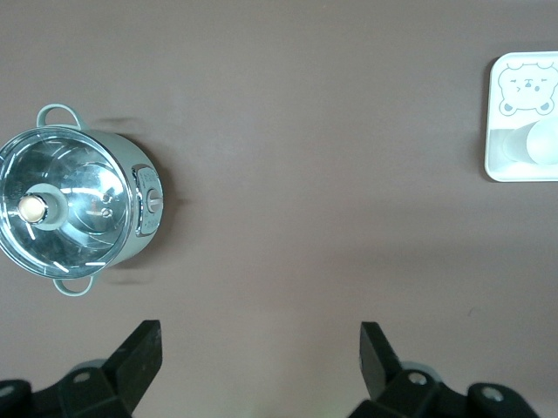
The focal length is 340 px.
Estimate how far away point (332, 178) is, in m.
0.629
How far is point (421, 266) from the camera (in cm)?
64.1
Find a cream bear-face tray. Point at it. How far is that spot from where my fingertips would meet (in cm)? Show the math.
Where the fingertips would meet: at (260, 340), depth ≈ 16.4 cm
Cream bear-face tray: at (521, 130), depth ≈ 56.3 cm
Forward = object depth - fingertip depth = 56.3 - 16.4 = 39.9 cm
Right of the fingertips ≈ 41.4 cm
Down from the fingertips ≈ -20.1 cm
Distance = √(forward² + right² + down²) = √(39.9² + 41.4² + (-20.1)²) = 60.9 cm
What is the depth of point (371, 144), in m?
0.617
